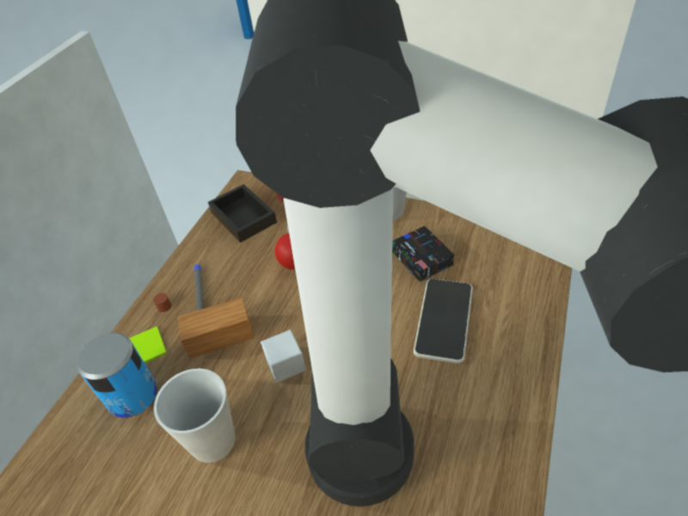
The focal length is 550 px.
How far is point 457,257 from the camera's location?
95.4 cm

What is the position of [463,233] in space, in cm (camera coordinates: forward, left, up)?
(99.4, -21.3, 4.4)

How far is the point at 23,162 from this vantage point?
0.99 meters

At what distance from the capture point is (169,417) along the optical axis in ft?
2.31

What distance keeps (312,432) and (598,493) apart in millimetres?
934

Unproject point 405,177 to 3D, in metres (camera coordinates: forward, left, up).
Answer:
(0.322, -0.036, 0.047)

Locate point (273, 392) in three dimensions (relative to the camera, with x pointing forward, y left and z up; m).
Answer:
(0.799, 0.102, -0.194)

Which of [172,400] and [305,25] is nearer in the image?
[305,25]

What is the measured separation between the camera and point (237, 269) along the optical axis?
3.208 feet

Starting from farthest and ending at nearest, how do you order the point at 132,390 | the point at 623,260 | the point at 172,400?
the point at 132,390 > the point at 172,400 > the point at 623,260

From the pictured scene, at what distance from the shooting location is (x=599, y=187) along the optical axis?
0.28 metres

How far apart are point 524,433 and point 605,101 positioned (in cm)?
63.6

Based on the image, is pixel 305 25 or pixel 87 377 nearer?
pixel 305 25

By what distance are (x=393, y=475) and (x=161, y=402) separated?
29.8cm

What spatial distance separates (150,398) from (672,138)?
725mm

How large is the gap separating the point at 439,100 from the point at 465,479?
0.54 m

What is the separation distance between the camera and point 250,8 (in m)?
1.13

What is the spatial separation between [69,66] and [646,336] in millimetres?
1092

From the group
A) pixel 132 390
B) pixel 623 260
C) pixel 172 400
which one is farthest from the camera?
pixel 132 390

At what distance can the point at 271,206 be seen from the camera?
109.0 cm

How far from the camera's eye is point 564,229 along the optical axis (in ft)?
0.97

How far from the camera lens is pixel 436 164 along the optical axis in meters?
0.31
